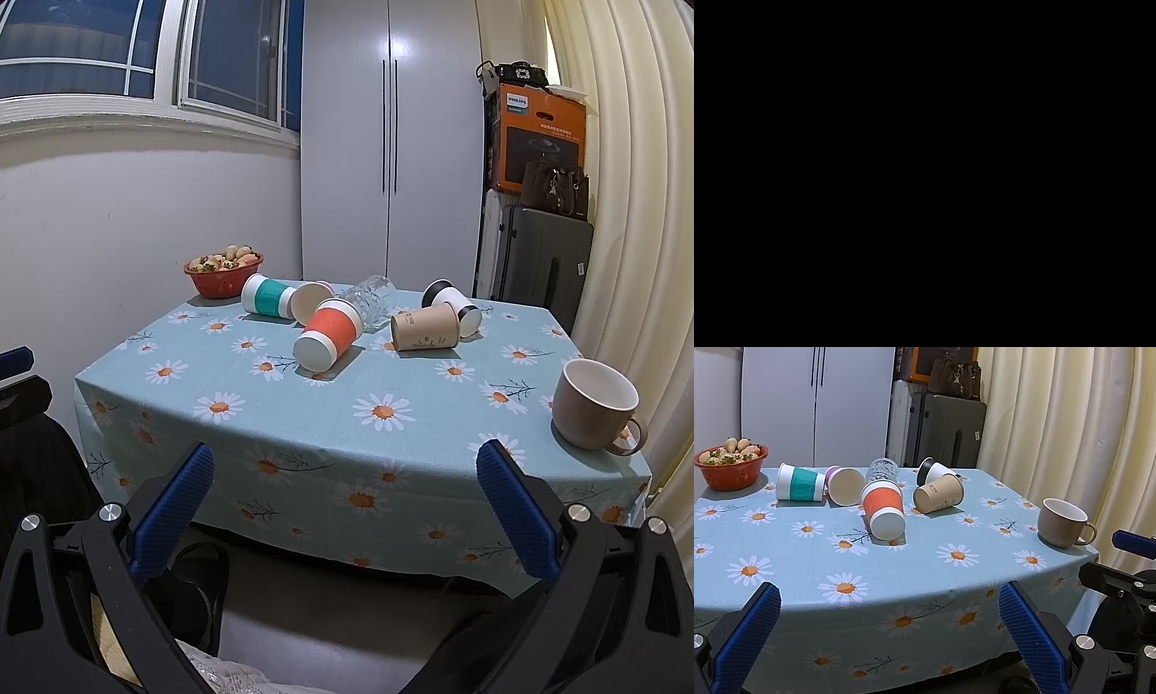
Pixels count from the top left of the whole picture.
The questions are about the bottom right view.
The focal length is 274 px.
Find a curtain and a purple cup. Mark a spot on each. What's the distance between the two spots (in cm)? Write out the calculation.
Curtain: at (1089, 390), depth ≈ 79.5 cm
Purple cup: at (844, 486), depth ≈ 51.8 cm
Offset in the image plane ≈ 97.3 cm
Depth offset = 79.5 − 51.8 = 27.7 cm
Distance = √(offset in the image plane² + depth offset²) = √(97.3² + 27.7²) = 101.2 cm
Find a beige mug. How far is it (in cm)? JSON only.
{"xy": [1064, 522], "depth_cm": 42.4}
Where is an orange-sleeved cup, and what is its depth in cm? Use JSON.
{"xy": [883, 510], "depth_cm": 41.4}
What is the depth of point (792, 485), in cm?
49.4
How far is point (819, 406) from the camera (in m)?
1.661
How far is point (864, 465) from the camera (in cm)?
193.3
